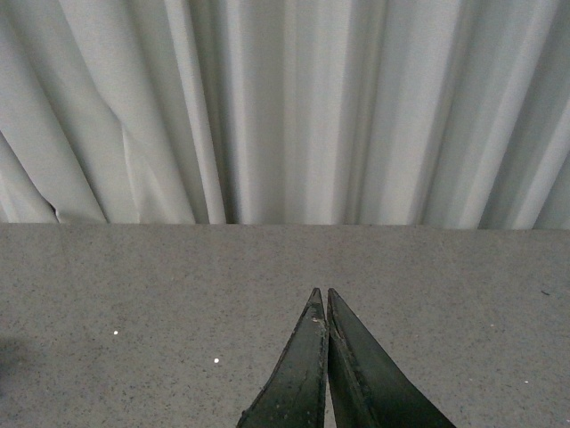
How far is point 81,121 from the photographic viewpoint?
53.7 centimetres

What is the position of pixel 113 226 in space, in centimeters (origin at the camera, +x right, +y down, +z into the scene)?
(-29.5, 1.3, 60.7)

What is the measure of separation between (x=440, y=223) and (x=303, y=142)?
0.999 feet

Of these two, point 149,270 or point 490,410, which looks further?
point 149,270

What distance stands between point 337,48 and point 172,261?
0.379 meters

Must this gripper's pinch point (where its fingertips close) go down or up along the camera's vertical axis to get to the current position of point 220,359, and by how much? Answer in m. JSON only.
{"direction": "down", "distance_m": 0.132}

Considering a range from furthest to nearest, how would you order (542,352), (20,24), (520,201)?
(520,201)
(20,24)
(542,352)

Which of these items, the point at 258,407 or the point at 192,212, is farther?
the point at 192,212

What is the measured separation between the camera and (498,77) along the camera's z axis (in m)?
0.496

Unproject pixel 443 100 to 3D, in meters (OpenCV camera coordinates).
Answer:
(0.228, -0.170, 0.509)

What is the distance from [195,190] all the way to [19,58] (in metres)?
0.289

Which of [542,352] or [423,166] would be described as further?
[423,166]

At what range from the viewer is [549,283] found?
0.490 meters

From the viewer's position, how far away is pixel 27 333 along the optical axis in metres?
0.418

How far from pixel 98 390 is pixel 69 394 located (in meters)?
0.028

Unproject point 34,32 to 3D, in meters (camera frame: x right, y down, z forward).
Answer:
(-0.331, -0.245, 0.463)

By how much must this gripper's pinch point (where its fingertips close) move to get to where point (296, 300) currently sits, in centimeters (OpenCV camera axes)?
(0.6, 8.4, 36.3)

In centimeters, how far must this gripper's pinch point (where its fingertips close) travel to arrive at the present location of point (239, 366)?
31.7

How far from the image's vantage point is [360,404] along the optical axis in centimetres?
6.5

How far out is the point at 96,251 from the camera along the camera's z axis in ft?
1.799

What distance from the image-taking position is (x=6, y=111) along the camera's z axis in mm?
472

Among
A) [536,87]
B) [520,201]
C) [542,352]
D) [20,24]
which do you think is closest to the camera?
[542,352]

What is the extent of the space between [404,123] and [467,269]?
235mm

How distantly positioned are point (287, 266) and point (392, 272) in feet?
0.498

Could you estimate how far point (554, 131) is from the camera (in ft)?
1.701

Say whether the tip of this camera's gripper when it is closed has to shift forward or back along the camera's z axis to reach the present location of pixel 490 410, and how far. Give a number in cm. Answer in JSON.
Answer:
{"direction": "forward", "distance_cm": 24.0}

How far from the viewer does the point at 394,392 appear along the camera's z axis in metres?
0.063
